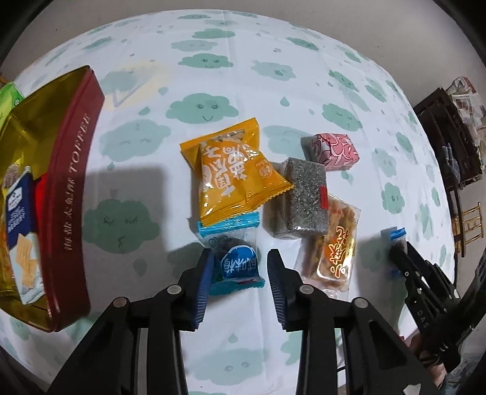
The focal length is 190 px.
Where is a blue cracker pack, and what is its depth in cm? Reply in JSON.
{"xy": [231, 239], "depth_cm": 13.4}
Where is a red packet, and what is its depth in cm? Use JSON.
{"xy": [334, 151], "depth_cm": 15.2}
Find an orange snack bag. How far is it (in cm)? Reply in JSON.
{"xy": [238, 180], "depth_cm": 13.0}
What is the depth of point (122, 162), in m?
0.133
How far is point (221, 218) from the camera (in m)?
0.124
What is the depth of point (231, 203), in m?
0.127
